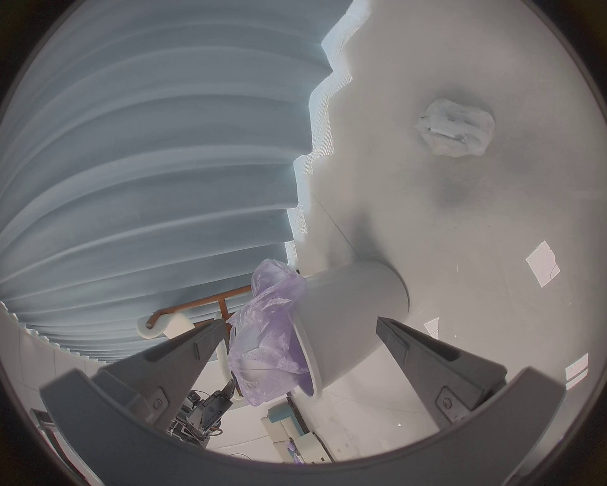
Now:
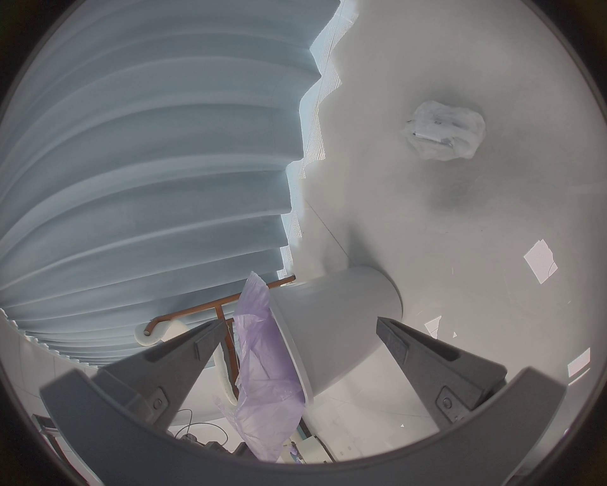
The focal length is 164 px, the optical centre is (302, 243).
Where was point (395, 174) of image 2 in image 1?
[405, 169]
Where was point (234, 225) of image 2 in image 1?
[240, 218]
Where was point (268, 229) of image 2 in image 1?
[273, 223]
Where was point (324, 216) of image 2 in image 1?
[331, 211]
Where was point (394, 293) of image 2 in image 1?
[401, 287]
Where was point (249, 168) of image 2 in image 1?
[257, 161]
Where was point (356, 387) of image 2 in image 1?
[358, 383]
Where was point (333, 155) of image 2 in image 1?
[342, 150]
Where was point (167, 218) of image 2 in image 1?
[173, 209]
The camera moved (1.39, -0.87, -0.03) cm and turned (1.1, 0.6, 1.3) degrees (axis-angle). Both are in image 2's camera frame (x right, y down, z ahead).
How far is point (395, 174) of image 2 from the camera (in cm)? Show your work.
In image 1: (405, 169)
Lens distortion: too large to triangulate
Depth by eye ≈ 24.9 cm
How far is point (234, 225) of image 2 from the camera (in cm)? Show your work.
In image 1: (240, 218)
Lens distortion: small
Without the rotation = (240, 218) rotated by (-1.1, -0.6, -1.3) degrees = (238, 223)
Shift in x = 238 − 234 = 4 px, too small to triangulate
Depth by eye ≈ 60.1 cm
